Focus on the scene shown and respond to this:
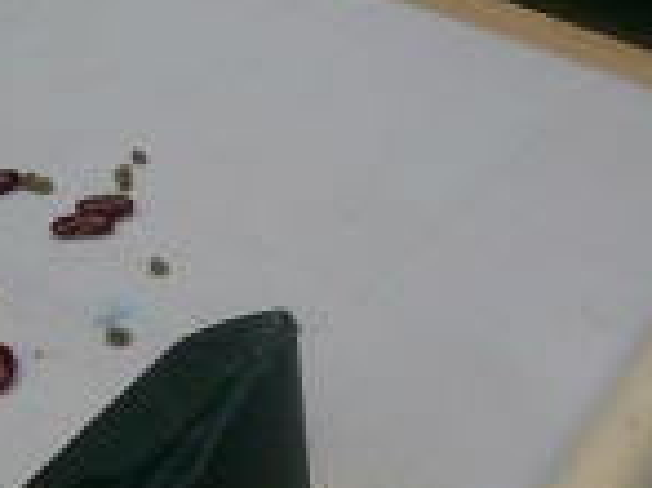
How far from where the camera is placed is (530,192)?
35.2 cm

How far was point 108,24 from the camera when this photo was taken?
444 millimetres

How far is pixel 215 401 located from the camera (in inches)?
3.15

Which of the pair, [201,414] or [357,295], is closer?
[201,414]

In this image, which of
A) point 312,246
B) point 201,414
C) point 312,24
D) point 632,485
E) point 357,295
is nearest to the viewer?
point 201,414

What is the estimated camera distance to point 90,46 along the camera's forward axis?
42.3 cm

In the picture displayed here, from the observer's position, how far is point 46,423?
247 mm

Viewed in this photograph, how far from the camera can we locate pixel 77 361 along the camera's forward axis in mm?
265

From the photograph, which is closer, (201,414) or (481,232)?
(201,414)

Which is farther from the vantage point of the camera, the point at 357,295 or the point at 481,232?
the point at 481,232

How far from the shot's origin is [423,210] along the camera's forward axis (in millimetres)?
338

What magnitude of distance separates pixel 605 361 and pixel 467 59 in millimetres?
211

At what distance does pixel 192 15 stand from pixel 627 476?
0.306m

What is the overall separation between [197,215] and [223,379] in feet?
0.807

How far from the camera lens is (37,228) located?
0.315 meters

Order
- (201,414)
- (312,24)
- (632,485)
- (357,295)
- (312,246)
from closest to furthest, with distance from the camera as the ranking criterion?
(201,414), (632,485), (357,295), (312,246), (312,24)

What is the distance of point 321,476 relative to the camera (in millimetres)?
234

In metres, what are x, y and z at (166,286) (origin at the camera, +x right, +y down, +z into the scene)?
(-0.043, 0.013, 0.294)

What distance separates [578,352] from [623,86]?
0.667 feet

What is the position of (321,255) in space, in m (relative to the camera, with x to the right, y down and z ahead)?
(0.000, 0.004, 0.311)

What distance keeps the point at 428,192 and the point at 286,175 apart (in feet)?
0.161

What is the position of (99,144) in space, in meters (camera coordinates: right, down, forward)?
(-0.073, -0.033, 0.359)

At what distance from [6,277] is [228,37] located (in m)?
0.186
